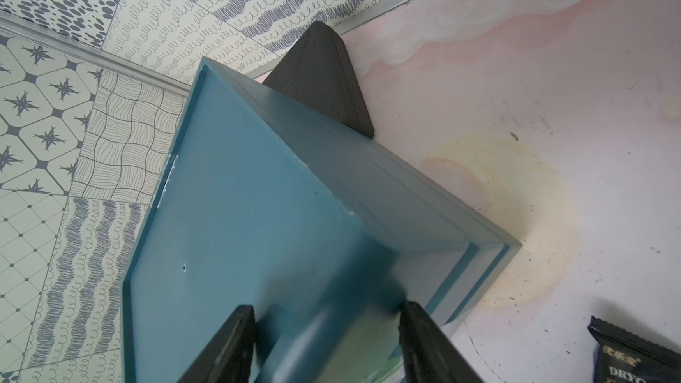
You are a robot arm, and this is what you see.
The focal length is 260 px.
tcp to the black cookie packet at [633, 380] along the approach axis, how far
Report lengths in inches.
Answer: 1.2 in
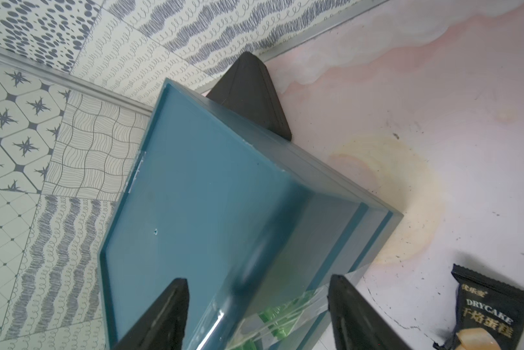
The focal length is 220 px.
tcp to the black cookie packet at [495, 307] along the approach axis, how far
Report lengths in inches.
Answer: 2.1 in
